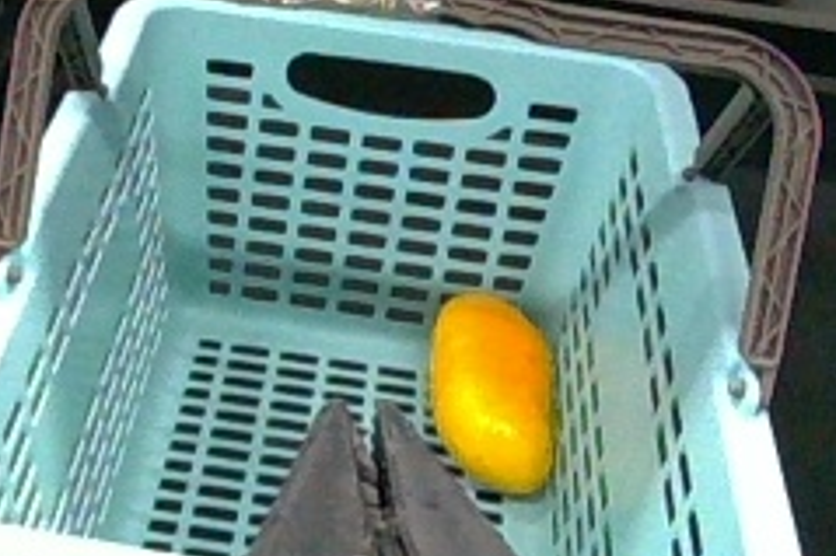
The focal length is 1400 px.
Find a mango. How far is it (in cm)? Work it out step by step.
Pixel: (494, 389)
Edges: (428, 395), (554, 395)
Apparent span = 554 - 428 = 126 px
True span ~ 6.3 cm
Depth = focal length * true span / apparent span = 1400 * 6.3 / 126 = 70.0 cm
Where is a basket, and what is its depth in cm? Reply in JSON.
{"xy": [652, 543], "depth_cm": 52.0}
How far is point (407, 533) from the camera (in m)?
0.084
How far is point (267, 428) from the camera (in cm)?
72.7
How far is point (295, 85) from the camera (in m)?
0.737
